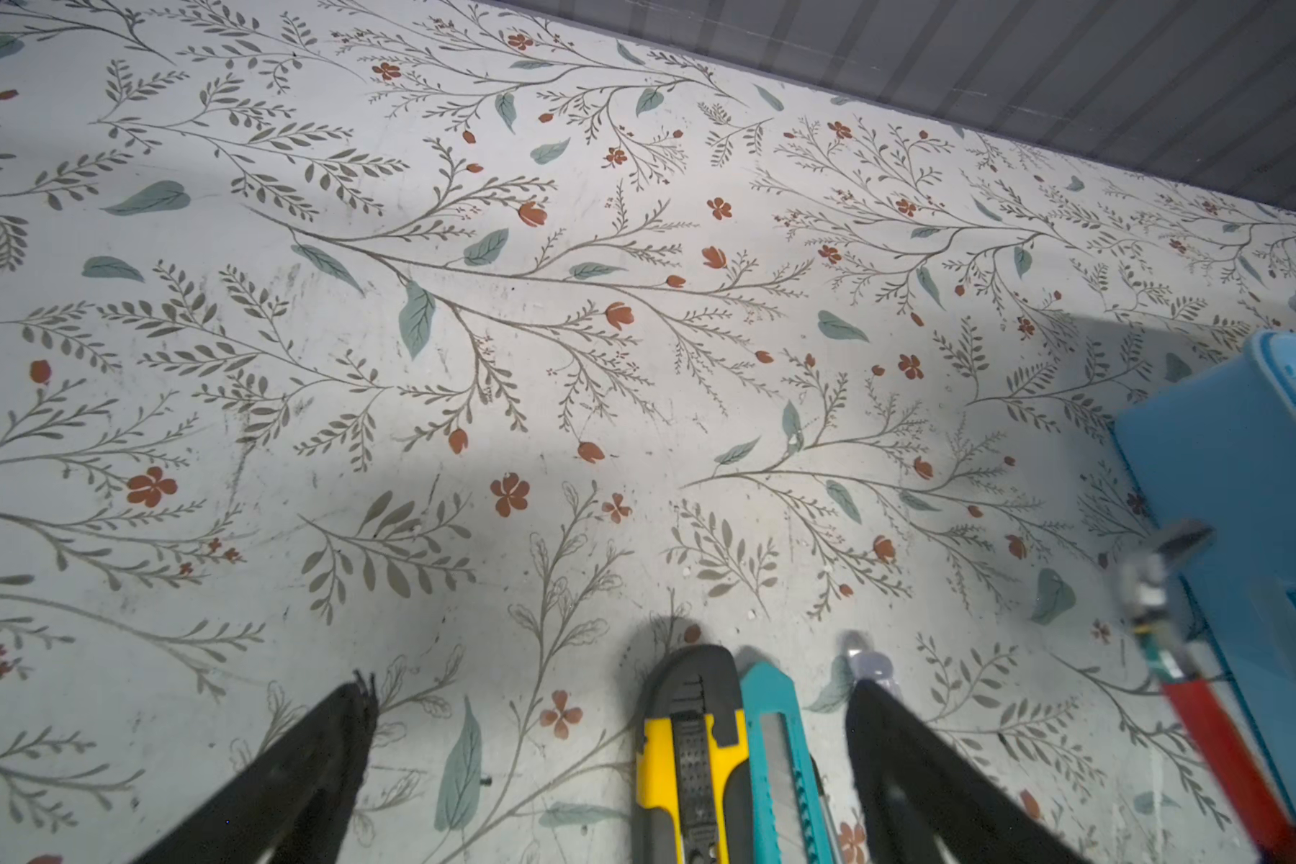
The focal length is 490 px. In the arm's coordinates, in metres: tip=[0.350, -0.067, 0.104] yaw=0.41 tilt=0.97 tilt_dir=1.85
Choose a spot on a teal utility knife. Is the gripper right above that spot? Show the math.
Teal utility knife: at (789, 820)
Going straight down, the gripper lands at: (554, 711)
Offset right in the image ~ 0.088 m
Offset up in the image ~ -0.034 m
Image right, in the arm's axes = (cos(yaw), sin(yaw)) = (cos(0.41), sin(0.41)) = (0.917, 0.399)
Image up, in the arm's axes = (-sin(yaw), cos(yaw)) = (-0.399, 0.917)
Move = offset right * image right + offset up * image up = 0.088 * (0.917, 0.399) + (-0.034) * (-0.399, 0.917) = (0.094, 0.004) m
Target = tip + move = (0.350, -0.067) + (0.094, 0.004) = (0.444, -0.063) m
Distance to move = sqrt(0.094**2 + 0.004**2) = 0.094 m
Lined up (within 0.02 m)? 0.094 >= 0.02, so no
